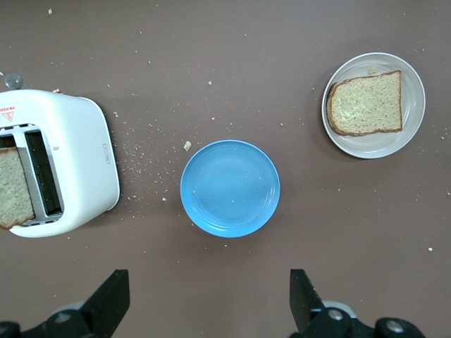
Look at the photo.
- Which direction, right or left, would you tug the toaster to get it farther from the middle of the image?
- Left.
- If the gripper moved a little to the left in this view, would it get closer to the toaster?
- Yes.
